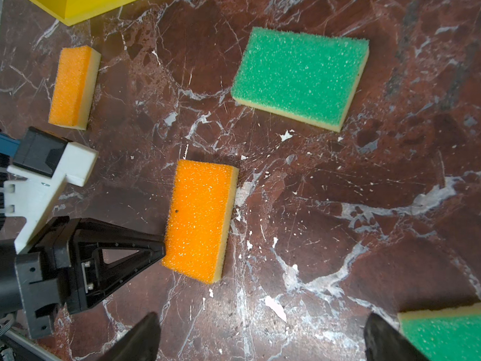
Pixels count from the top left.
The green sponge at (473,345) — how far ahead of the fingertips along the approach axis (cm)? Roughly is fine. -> I'd say 3 cm.
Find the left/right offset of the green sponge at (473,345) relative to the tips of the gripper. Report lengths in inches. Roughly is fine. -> Should be 5 in to the right.
